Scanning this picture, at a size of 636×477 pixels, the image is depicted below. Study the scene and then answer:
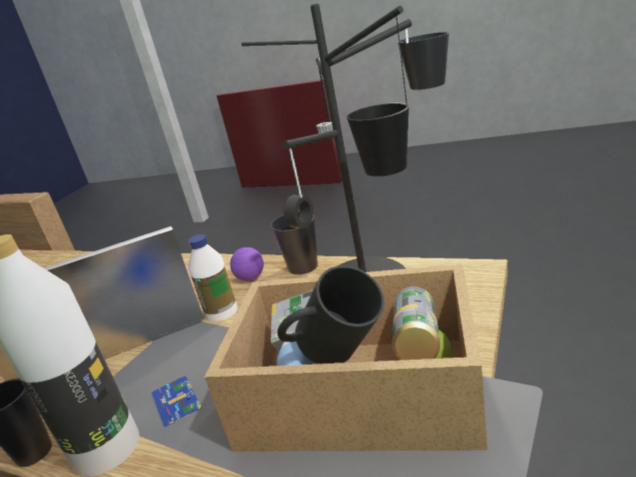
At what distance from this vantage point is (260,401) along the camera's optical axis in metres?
0.57

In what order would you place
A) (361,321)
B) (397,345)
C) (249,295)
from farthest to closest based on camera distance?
(249,295) > (361,321) > (397,345)

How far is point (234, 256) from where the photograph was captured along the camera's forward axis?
3.187 ft

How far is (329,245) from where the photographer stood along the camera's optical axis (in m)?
2.72

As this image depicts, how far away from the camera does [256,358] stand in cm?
69.1

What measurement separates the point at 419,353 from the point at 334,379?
10.0 cm

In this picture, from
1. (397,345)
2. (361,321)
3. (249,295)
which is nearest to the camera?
(397,345)

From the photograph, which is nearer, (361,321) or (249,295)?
(361,321)

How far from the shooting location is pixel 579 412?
1.45 m

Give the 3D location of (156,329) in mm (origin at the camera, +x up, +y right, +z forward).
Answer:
(-156, -278, 861)

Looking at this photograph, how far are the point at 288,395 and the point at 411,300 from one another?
0.618 feet

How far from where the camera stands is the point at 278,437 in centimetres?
59.2

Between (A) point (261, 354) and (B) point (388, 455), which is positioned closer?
(B) point (388, 455)

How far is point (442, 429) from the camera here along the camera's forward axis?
54.5 centimetres

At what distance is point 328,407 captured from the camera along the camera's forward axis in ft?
1.83

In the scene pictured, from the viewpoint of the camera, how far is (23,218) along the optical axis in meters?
1.63

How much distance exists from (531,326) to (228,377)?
154.4cm

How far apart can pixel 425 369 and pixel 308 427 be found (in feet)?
0.53

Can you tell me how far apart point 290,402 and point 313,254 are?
0.44m

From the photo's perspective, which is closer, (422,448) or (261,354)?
(422,448)

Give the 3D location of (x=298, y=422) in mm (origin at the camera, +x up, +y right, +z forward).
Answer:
(-212, -22, 575)

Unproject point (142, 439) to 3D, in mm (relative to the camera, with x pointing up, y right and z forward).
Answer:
(-267, -233, 664)

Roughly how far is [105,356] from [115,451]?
254 millimetres
